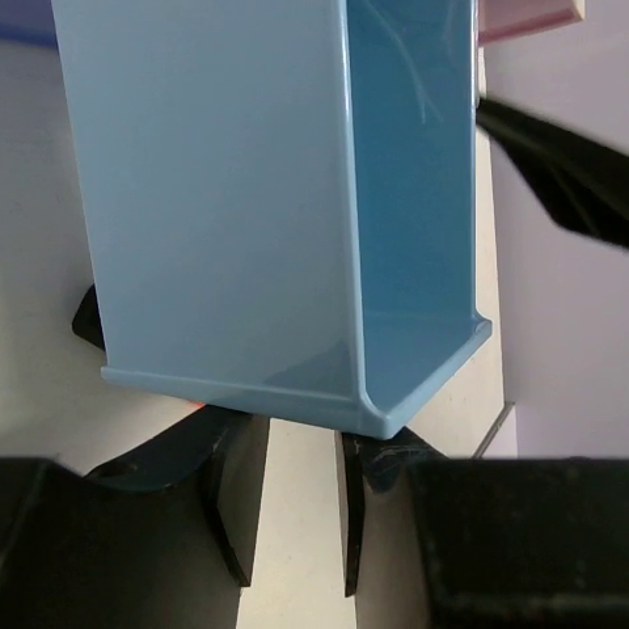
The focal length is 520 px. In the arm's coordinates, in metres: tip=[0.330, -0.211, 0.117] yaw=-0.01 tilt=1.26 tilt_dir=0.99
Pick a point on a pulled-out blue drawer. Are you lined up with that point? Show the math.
Pulled-out blue drawer: at (212, 197)
Where the gripper would land if it went straight down: (81, 367)
Gap right in the image ≈ -0.053 m (measured parallel to the ground, though from here the point appears right of the landing spot)
Gap up in the image ≈ 0.037 m
Image right, in the arm's axes = (cos(yaw), sin(yaw)) = (cos(-0.01), sin(-0.01)) = (1.000, -0.010)
Image up, in the arm's axes = (-sin(yaw), cos(yaw)) = (0.010, 1.000)
Move = gap right × image right + gap up × image up = -0.053 × (1.000, -0.010) + 0.037 × (0.010, 1.000) = (-0.053, 0.038) m
New position = tip + move = (0.330, -0.211) + (-0.053, 0.038) = (0.277, -0.173) m
Distance to move = √((-0.053)² + 0.038²) = 0.065 m
Lined up (within 0.02 m)? 0.065 ≥ 0.02, so no
